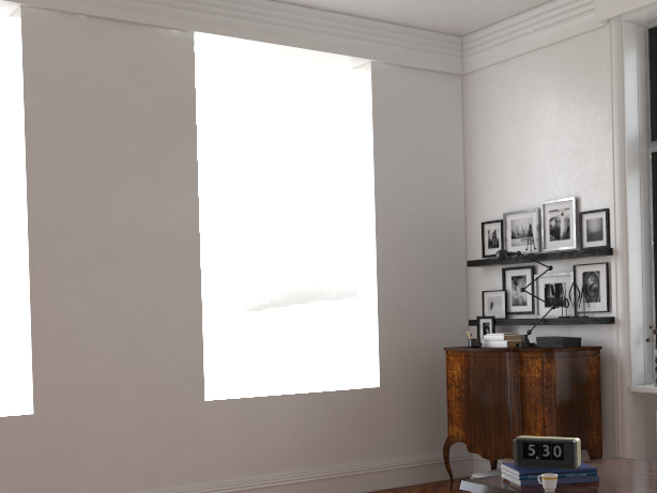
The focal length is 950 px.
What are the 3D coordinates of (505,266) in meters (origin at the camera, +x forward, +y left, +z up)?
(8.22, -1.54, -0.18)

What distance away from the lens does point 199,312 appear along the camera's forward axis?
7171 millimetres

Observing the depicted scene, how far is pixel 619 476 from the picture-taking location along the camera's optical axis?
4018mm

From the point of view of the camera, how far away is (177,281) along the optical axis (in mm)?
7094

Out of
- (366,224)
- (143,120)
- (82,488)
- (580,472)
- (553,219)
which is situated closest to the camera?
(580,472)

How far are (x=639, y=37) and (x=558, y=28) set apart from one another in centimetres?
67

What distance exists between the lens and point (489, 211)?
27.6ft

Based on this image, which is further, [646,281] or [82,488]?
[646,281]

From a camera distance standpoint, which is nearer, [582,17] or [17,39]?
[17,39]

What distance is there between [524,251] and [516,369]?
4.08ft

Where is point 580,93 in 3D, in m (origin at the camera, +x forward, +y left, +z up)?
(7.57, -1.99, 1.20)

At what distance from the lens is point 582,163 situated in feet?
24.7

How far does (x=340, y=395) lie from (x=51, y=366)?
2.40 m

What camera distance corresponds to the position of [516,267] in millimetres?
8060

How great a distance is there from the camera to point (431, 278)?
841 cm

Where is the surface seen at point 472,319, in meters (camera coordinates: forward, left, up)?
(8.56, -1.31, -0.66)

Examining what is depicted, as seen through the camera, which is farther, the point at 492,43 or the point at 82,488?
the point at 492,43

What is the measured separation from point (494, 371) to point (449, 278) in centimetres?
143

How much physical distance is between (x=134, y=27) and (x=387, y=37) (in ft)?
7.46

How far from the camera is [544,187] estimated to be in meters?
7.86

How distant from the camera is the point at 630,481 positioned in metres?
3.88

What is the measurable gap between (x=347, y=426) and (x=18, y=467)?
268 centimetres

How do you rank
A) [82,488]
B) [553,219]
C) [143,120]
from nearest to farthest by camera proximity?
[82,488] → [143,120] → [553,219]
